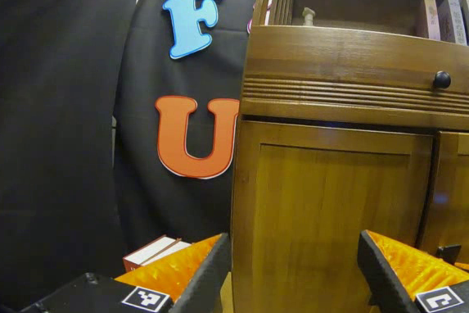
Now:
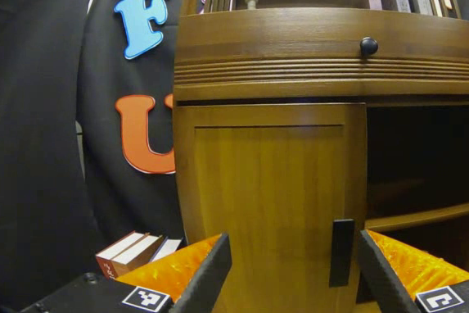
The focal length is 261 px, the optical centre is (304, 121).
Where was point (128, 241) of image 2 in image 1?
[158, 245]
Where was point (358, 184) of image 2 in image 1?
[412, 212]
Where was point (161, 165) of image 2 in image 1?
[196, 169]
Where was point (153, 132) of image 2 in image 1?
[192, 135]
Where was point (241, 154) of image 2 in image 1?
[305, 175]
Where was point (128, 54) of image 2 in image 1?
[174, 53]
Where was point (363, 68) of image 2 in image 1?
[432, 101]
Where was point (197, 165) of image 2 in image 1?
[258, 181]
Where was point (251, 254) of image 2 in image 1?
[296, 272]
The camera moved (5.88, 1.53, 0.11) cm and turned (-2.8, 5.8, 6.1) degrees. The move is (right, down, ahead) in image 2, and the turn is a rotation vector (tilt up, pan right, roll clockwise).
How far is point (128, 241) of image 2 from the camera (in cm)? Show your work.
Match in image 1: (158, 245)
Lens distortion: too large to triangulate
Estimated depth ≈ 39.1 cm
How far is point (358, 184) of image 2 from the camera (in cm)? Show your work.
Match in image 1: (412, 212)
Lens distortion: too large to triangulate
Estimated depth ≈ 35.0 cm
